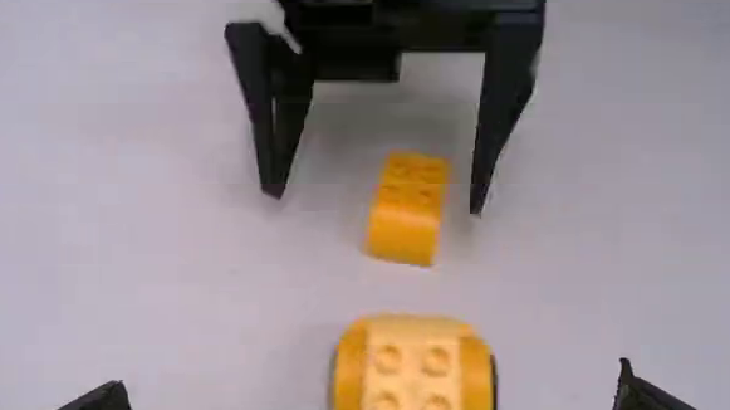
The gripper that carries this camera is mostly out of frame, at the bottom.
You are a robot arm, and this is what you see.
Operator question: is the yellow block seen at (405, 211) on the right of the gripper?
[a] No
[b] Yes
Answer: b
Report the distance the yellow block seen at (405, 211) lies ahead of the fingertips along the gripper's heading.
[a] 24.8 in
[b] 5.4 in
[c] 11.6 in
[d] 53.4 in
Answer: b
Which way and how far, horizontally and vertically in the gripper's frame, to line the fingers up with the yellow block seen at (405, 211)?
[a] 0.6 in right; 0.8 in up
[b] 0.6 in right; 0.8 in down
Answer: b
